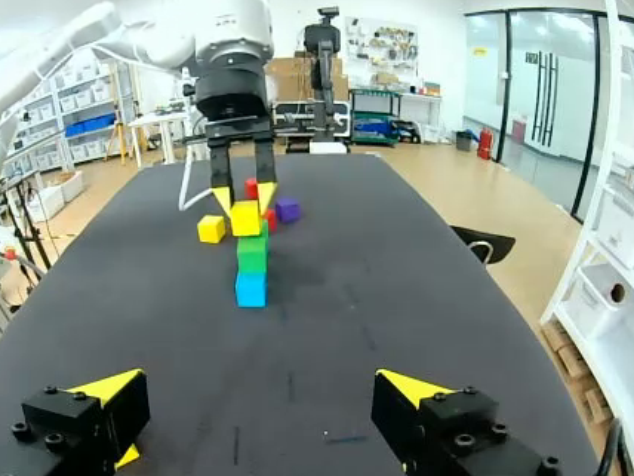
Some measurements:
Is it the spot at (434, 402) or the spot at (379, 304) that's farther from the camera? The spot at (379, 304) is farther.
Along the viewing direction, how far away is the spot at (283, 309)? I'd estimate 33.7 centimetres.
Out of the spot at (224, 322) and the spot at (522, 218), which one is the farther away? It would be the spot at (522, 218).
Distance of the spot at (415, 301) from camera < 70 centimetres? yes
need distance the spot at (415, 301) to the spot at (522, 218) That's roughly 273.1 centimetres.
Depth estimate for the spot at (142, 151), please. Depth: 351.2 centimetres.
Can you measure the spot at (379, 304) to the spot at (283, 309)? About 11.0 centimetres apart.
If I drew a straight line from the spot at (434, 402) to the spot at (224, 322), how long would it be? About 27.8 centimetres apart.
